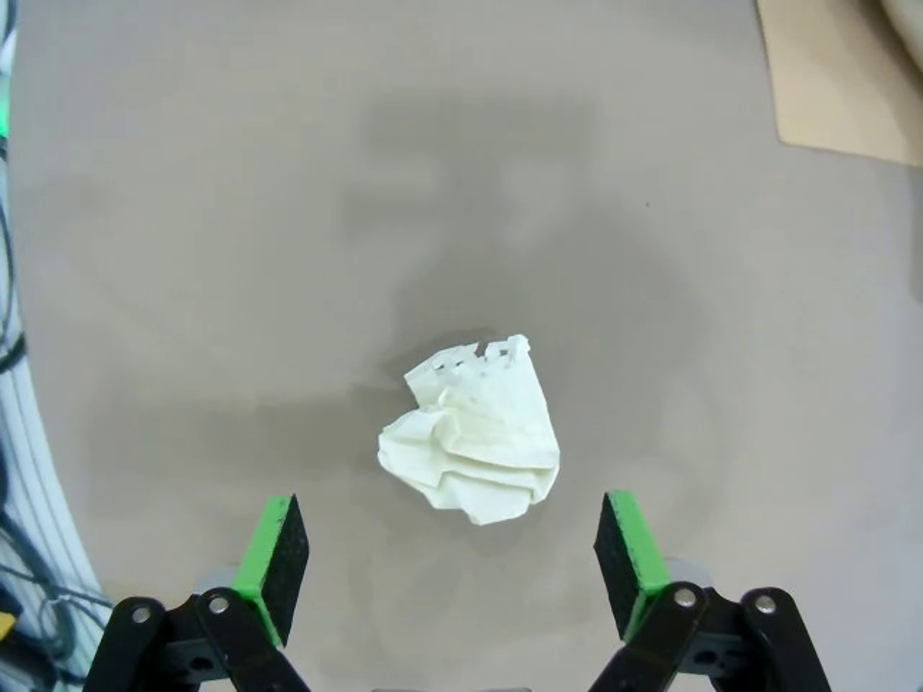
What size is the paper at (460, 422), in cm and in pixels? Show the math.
Actual span: about 6.1 cm
Opposite edges: (440, 352), (488, 522)
Span in pixels = sqrt((488 - 440)^2 + (522 - 352)^2) = 177 px
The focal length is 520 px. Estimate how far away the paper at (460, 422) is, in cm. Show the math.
Distance from the camera = focal length * actual span / span in pixels = 520 * 6.1 / 177 = 17.9 cm
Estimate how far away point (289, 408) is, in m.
0.192
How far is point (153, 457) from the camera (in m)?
0.197
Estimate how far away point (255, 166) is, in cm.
17.0
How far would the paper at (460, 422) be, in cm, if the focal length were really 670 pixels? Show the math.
Distance from the camera = focal length * actual span / span in pixels = 670 * 6.1 / 177 = 23.1 cm
